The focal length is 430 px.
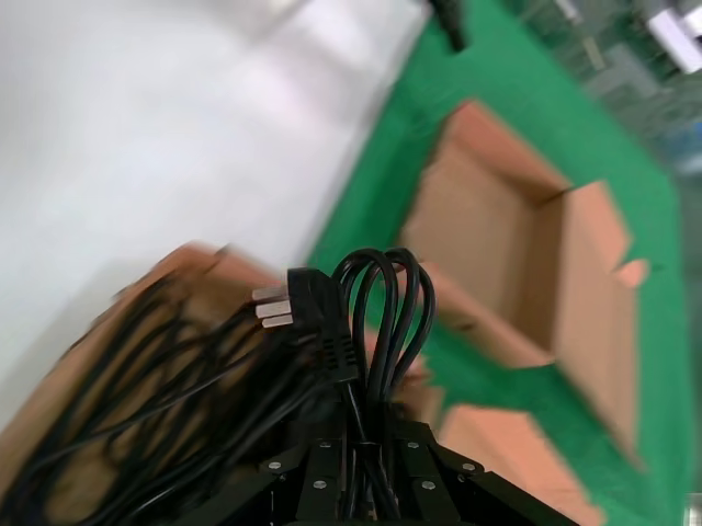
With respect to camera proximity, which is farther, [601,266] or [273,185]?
[601,266]

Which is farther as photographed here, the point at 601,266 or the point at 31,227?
the point at 601,266

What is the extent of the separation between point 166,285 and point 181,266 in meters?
0.02

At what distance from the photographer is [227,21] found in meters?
0.44

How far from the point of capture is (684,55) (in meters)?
3.97

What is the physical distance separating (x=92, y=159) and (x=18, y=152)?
0.04 m

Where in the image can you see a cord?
(373,318)

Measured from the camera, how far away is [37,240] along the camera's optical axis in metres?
0.28

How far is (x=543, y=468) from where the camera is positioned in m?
0.37

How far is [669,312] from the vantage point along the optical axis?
667 millimetres

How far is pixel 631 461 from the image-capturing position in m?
0.50

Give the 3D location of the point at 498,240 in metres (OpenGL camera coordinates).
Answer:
(0.172, 0.030, -0.509)

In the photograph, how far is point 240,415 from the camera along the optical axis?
279 millimetres

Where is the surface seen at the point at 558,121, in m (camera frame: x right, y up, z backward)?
(0.333, 0.235, -0.692)

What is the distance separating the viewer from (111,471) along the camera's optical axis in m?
0.25

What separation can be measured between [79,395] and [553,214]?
1.700 feet

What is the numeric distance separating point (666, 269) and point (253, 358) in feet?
2.39

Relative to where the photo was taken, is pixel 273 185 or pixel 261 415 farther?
pixel 273 185
